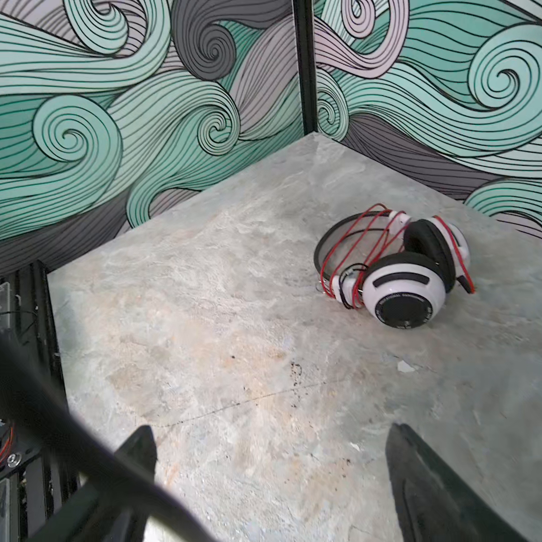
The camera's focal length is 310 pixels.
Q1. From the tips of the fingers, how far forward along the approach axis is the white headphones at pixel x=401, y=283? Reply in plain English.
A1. Only counting the approach direction, the white headphones at pixel x=401, y=283 is forward of the fingertip plane by 25.4 cm.

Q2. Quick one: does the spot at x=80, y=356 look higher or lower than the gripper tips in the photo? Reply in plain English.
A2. The spot at x=80, y=356 is higher in the photo.

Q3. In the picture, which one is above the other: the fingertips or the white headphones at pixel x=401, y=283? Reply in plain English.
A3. In the picture, the white headphones at pixel x=401, y=283 is above the fingertips.

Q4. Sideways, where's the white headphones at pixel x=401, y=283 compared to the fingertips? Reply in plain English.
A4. The lateral move that lines the hand up with the white headphones at pixel x=401, y=283 is 16.0 cm right.

